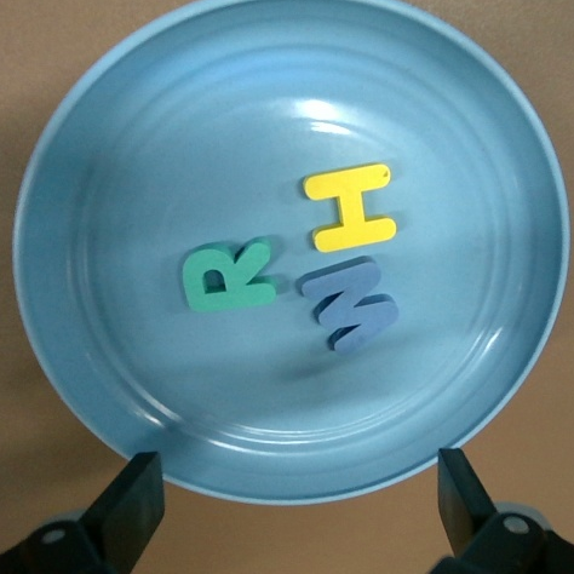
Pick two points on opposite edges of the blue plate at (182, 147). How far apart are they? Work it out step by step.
True span ≈ 19.1 cm
Edge pixels: (13, 248), (567, 248)
Apparent span = 567 − 13 = 554 px
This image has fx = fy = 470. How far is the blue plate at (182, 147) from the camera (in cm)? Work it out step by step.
Distance from the camera = focal length × true span / apparent span = 470 × 19.1 / 554 = 16.2 cm
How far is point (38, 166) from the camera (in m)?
0.14
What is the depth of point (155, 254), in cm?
17.6
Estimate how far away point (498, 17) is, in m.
0.17
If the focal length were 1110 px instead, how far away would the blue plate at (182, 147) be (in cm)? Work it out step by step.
Distance from the camera = focal length × true span / apparent span = 1110 × 19.1 / 554 = 38.3 cm
